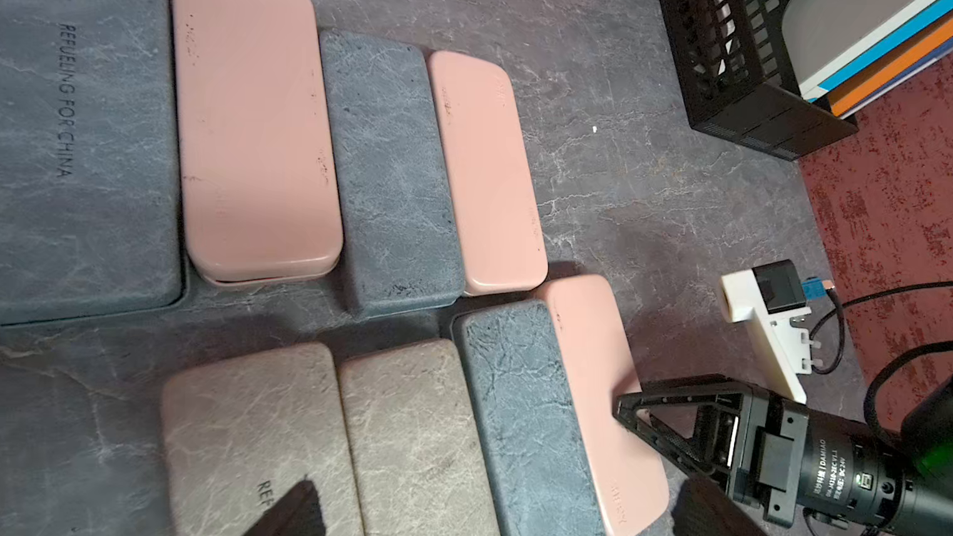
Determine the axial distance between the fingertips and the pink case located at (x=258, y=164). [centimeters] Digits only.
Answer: 14.5
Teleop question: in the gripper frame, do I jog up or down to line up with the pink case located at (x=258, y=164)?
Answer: up
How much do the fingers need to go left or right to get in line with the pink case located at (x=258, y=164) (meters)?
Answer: left: 0.121
